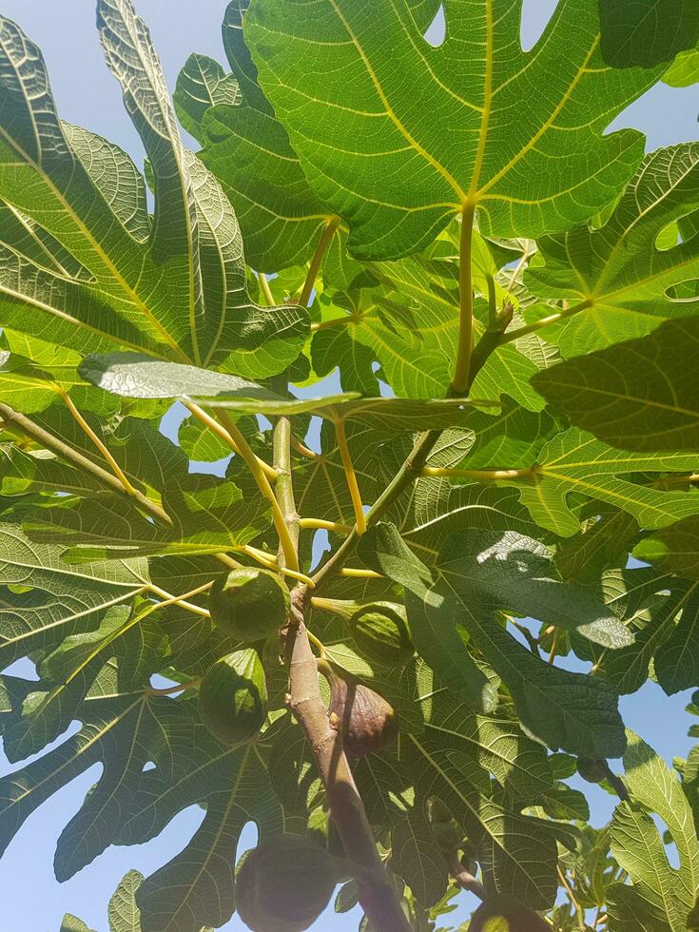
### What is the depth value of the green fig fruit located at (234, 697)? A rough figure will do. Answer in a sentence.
In camera coordinates, the green fig fruit located at (234, 697) has a depth of 23 inches.

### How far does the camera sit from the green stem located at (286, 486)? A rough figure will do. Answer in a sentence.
Measured from the camera, the green stem located at (286, 486) is 25 inches away.

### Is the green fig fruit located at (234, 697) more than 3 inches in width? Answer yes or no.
No.

